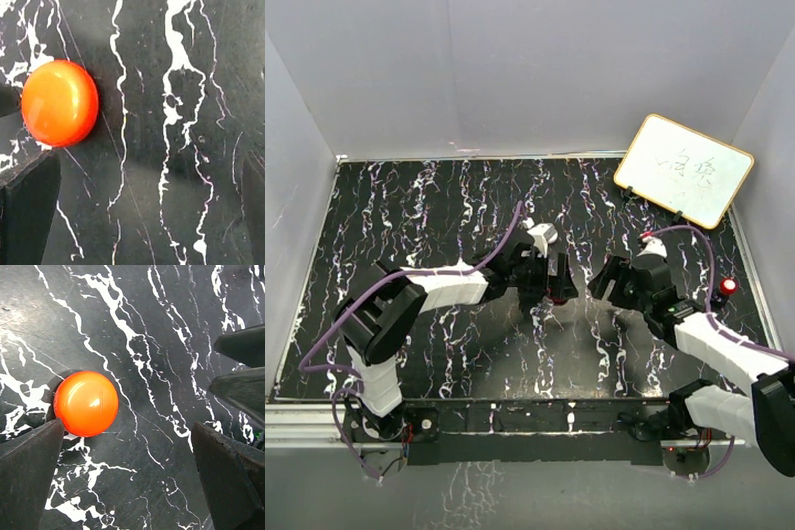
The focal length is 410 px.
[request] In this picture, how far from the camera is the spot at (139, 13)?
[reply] 0.218 meters
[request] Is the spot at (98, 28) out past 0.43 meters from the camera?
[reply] No
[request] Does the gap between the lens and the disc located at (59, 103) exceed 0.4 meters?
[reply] No
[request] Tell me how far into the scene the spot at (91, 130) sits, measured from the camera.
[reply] 0.244 meters
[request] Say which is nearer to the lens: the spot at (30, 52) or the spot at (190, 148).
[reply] The spot at (190, 148)
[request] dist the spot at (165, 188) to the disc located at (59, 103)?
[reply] 0.073 meters
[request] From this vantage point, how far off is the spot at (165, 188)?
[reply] 0.219 meters
